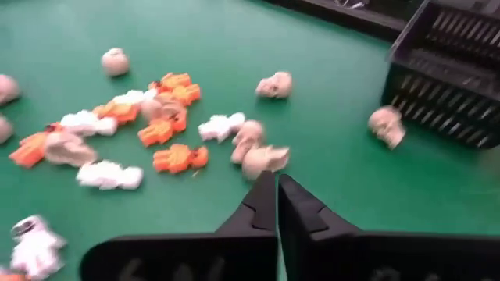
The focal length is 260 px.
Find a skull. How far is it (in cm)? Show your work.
Location: (384, 122)
Edges: (375, 111), (402, 138)
Span in the image = sqrt((402 - 375)^2 + (138 - 111)^2) = 38 px
Actual span ≈ 2.9 cm
Distance from the camera = focal length * actual span / span in the image = 260 * 2.9 / 38 = 19.8 cm
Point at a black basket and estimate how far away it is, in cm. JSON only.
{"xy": [441, 90], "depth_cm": 18.4}
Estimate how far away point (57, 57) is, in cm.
25.7
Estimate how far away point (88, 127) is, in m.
0.184
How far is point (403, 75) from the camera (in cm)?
19.2
